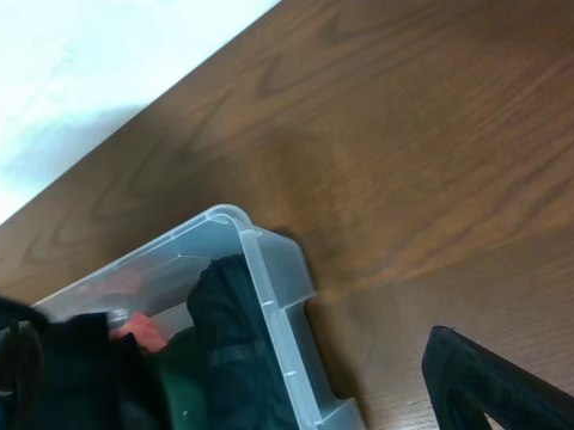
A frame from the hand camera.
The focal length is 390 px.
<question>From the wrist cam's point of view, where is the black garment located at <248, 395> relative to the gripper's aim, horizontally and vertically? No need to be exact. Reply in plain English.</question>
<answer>Getting the TCP in line with the black garment located at <248, 395> takes 1 cm right and 23 cm down.</answer>
